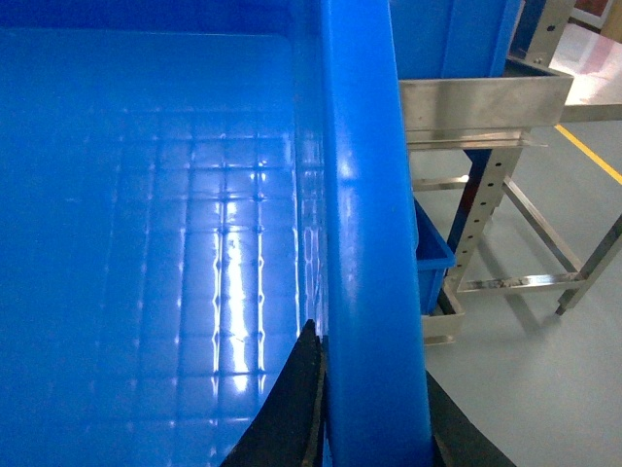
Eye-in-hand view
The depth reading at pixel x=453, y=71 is 21 inches.
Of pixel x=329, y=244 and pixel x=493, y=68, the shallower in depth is pixel x=329, y=244.
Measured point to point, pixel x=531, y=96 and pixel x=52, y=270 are 24 inches apart.
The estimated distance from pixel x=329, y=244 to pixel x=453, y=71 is 22 inches.
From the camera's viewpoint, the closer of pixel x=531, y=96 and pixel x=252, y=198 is pixel x=252, y=198.
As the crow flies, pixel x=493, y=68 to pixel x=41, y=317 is 23 inches.
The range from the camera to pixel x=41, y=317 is 8 inches.
